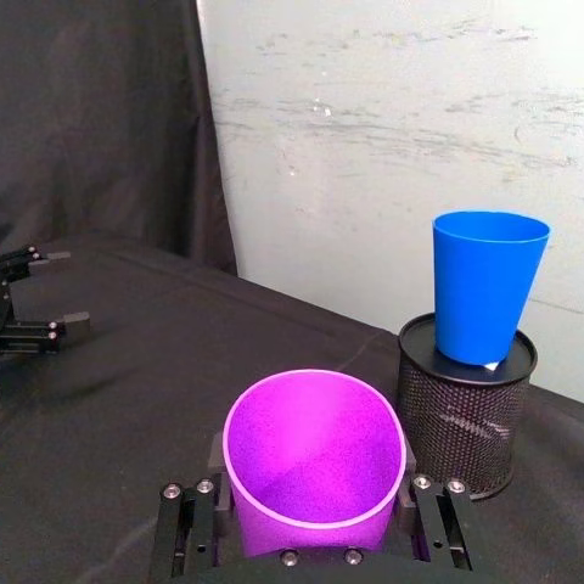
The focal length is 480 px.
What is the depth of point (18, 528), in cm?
31.1
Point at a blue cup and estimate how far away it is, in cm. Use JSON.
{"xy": [487, 250], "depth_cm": 25.2}
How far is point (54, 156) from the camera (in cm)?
79.3
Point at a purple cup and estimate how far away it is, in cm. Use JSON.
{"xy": [314, 441], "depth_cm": 16.5}
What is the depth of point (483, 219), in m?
0.304
